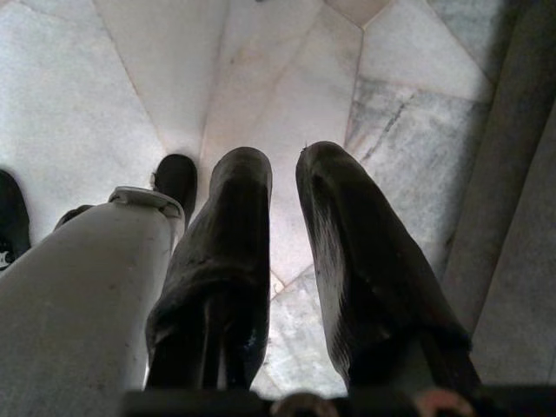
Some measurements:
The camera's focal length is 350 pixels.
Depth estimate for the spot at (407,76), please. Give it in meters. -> 0.667m
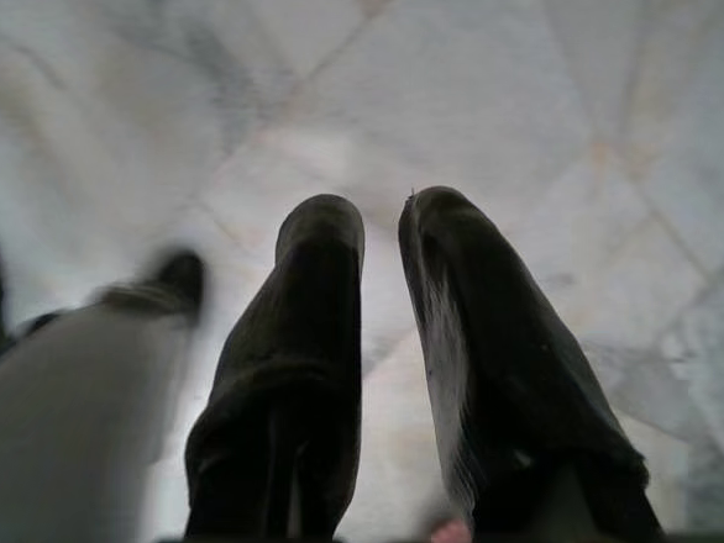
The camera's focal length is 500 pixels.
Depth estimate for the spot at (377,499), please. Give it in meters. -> 0.746m
